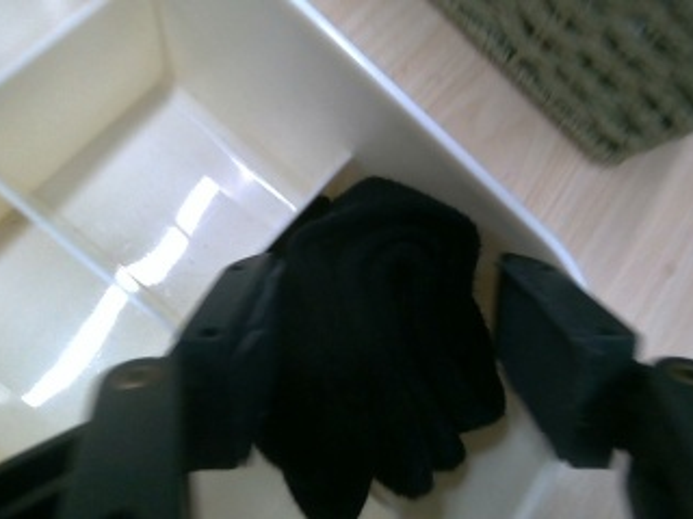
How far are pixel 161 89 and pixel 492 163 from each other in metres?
0.121

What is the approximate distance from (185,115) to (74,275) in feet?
0.195

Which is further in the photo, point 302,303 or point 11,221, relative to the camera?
point 11,221

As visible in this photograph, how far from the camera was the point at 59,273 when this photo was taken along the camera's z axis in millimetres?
135

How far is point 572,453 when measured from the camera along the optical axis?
0.230ft

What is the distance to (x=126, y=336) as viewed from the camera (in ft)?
0.453

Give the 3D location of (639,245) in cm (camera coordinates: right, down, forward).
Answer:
(12.2, -0.6, 19.5)

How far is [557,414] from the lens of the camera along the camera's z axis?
72 mm

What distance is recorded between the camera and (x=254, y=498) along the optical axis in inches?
5.57

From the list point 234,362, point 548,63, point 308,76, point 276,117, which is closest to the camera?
point 234,362

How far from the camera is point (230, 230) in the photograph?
0.150 metres

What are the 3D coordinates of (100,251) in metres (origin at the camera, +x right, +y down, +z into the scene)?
(-0.074, -0.002, 0.139)

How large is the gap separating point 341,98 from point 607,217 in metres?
0.145

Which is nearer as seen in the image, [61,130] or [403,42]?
[61,130]

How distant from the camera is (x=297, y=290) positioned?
0.085 m

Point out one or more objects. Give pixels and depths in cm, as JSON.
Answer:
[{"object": "black sock", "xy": [382, 334], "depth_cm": 9.2}]

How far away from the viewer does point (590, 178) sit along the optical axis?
192mm

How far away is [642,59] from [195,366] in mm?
163
